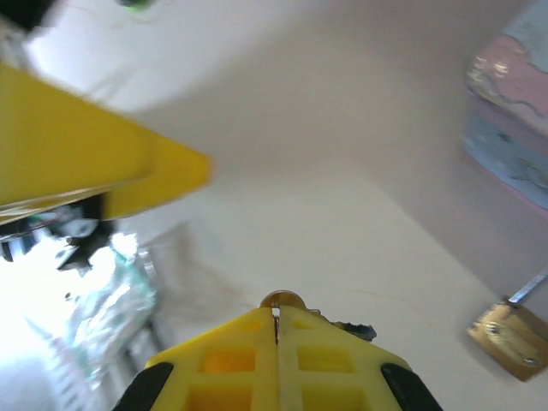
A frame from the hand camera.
Q1. How much larger is the depth of the surface at 169,151 than that of the surface at 47,141? Measure in m. Leave out the unit.
A1. 0.094

Q2. Please determine whether the surface at 42,295 is closer to the camera than the surface at 288,227. Yes or no?
A2. no

Q3. The surface at 37,390 is how far from the camera? Measure in m. Leave out the unit.
A3. 0.300

Q4. The surface at 25,128 is how far from the surface at 42,295? Measure in m. Leave out the unit.
A4. 0.325

Q5. If you measured straight from the surface at 37,390 to the surface at 47,141 with a ruler, what would you get? Measure in m. Leave out the unit.
A5. 0.328

